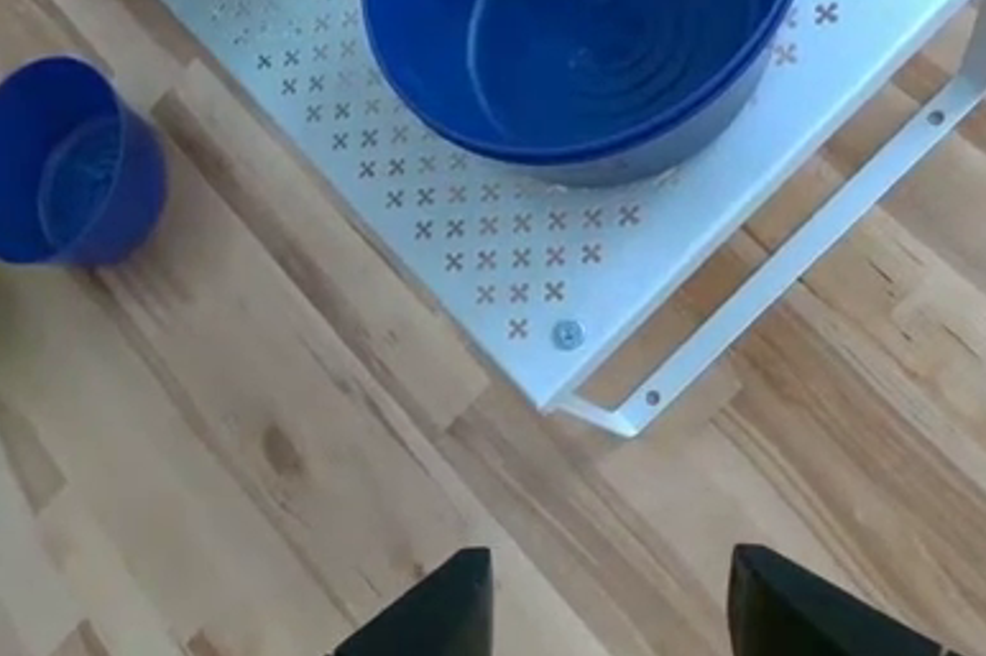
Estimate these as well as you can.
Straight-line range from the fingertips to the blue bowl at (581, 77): 18.8 cm.
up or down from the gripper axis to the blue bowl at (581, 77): Up.
